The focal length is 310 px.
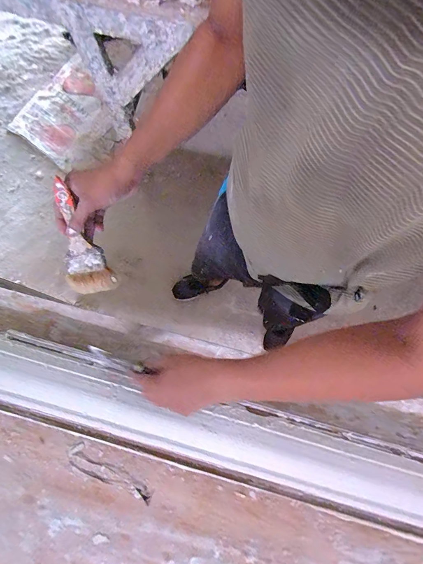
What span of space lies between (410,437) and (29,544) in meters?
0.684

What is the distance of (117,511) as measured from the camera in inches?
21.24

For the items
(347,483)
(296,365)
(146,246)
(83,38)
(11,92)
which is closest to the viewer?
(296,365)

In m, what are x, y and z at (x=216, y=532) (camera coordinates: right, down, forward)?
(0.008, 0.428, 0.527)

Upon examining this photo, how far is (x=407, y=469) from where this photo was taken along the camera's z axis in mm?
515

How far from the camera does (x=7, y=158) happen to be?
66.67 inches

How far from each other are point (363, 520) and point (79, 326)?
1.920 ft

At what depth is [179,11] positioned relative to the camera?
775 millimetres

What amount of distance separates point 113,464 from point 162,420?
0.454ft

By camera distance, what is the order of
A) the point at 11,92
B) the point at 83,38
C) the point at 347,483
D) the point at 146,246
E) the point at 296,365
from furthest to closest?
the point at 11,92 > the point at 146,246 > the point at 83,38 > the point at 347,483 > the point at 296,365

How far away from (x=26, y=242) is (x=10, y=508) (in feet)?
4.441

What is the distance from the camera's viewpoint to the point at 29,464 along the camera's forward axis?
0.557 meters

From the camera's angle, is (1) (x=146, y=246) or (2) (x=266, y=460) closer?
(2) (x=266, y=460)

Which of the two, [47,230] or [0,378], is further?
[47,230]

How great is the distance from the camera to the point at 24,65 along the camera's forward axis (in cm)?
191.4

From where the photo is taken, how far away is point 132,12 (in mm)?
795

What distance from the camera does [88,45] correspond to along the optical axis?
92.0 cm

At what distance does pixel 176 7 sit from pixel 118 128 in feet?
1.815

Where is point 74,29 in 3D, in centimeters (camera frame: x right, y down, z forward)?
(-39.1, -72.1, 88.2)

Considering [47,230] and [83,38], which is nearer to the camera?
[83,38]

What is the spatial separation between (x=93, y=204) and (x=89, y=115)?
167.3 cm

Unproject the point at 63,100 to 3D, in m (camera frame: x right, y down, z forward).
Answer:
(-0.865, -1.057, 1.801)

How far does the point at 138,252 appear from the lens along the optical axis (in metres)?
1.476
